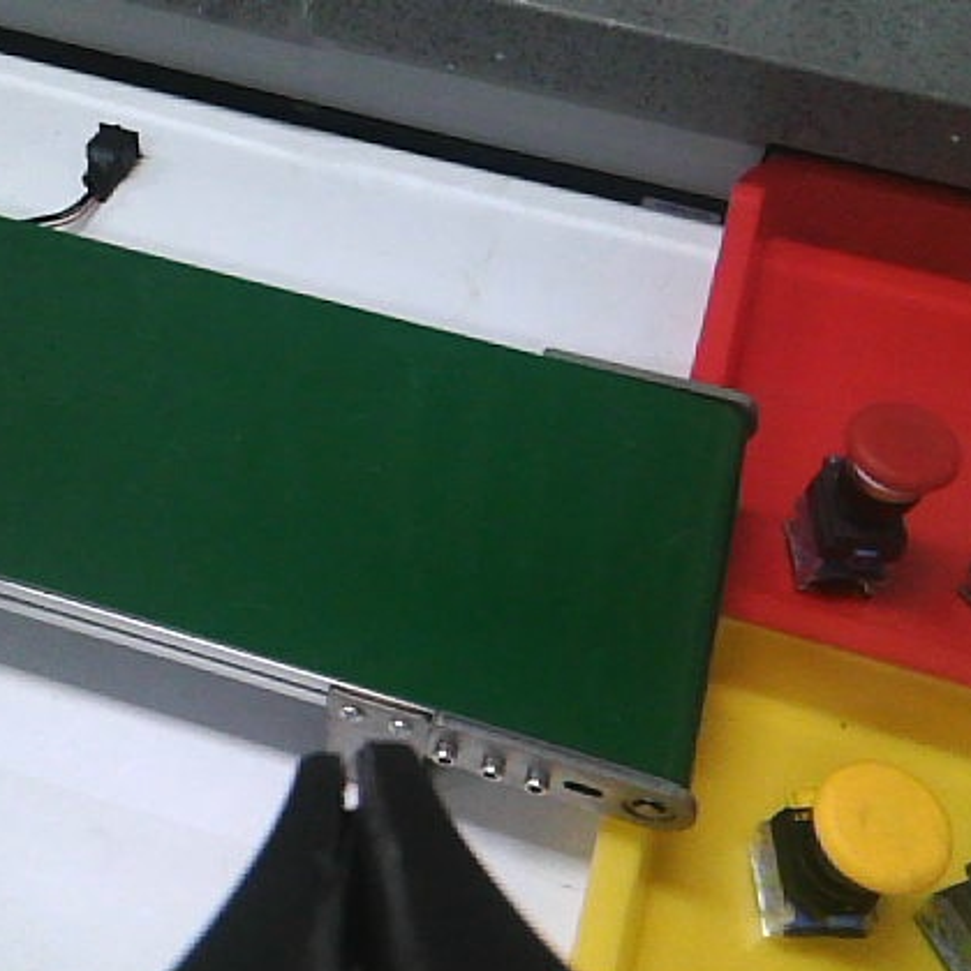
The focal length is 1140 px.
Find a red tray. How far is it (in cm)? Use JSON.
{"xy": [863, 287], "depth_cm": 52.8}
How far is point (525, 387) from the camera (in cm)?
40.8
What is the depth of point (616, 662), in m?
0.350
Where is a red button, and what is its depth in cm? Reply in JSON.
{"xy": [900, 445], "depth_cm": 38.3}
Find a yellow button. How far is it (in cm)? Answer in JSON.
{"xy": [879, 821], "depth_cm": 31.6}
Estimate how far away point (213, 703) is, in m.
0.414
